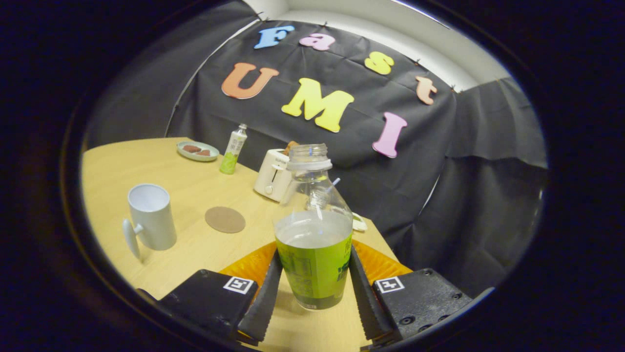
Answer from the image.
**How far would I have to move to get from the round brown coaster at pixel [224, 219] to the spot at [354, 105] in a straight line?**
about 802 millimetres

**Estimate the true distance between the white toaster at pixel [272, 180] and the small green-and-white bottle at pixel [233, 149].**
about 222 millimetres

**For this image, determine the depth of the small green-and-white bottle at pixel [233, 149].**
about 524 millimetres

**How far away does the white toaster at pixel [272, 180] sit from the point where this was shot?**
about 485 millimetres

